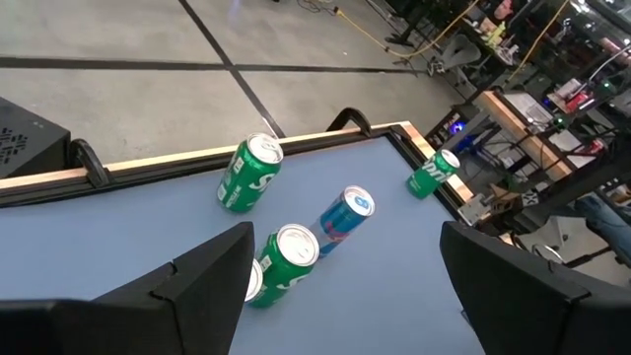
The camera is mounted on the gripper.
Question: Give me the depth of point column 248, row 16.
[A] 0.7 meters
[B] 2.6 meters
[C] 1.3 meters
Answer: [B]

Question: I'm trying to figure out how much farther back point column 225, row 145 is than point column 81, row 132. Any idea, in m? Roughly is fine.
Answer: 0.4 meters

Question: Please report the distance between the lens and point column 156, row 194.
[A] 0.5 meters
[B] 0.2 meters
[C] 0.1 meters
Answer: [A]

